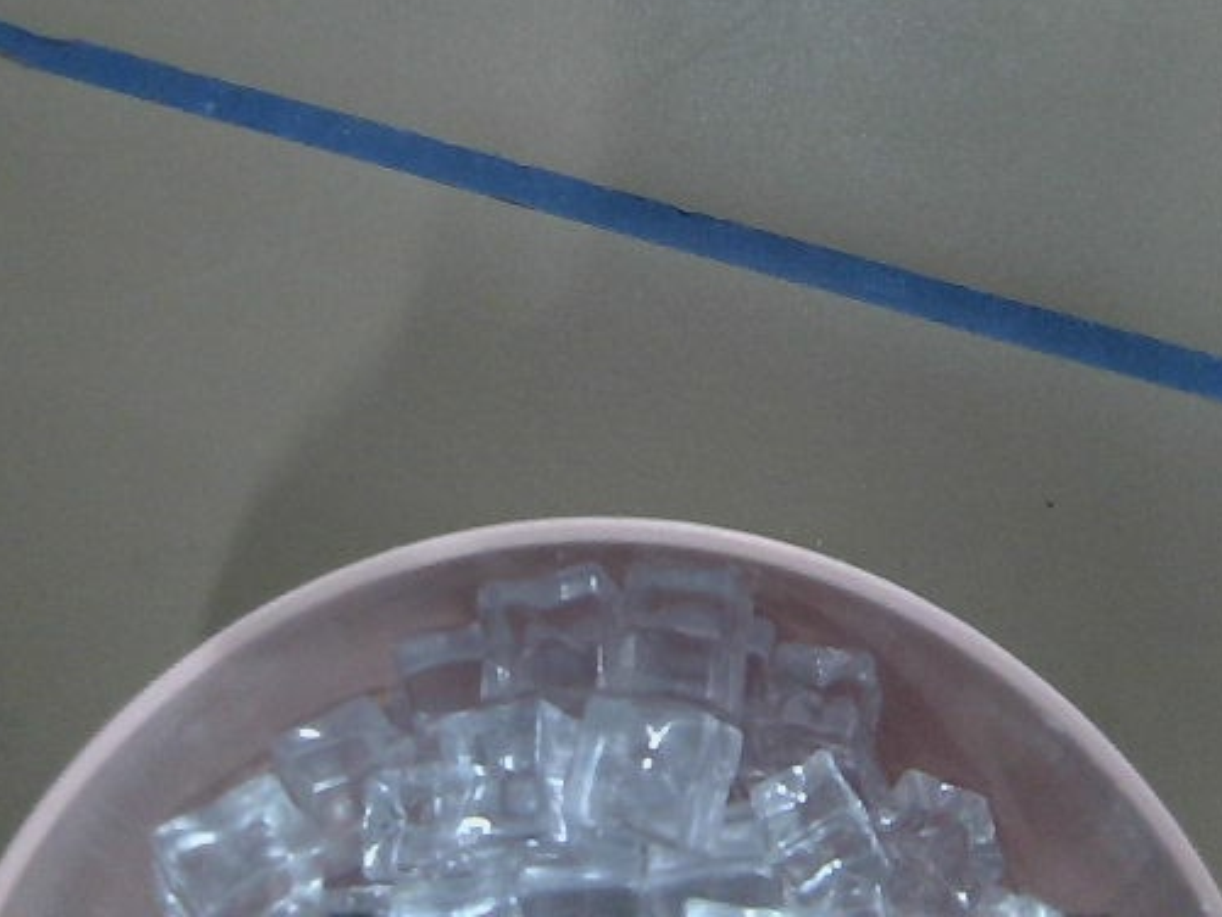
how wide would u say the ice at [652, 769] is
2.7 cm
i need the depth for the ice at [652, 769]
19.6 cm
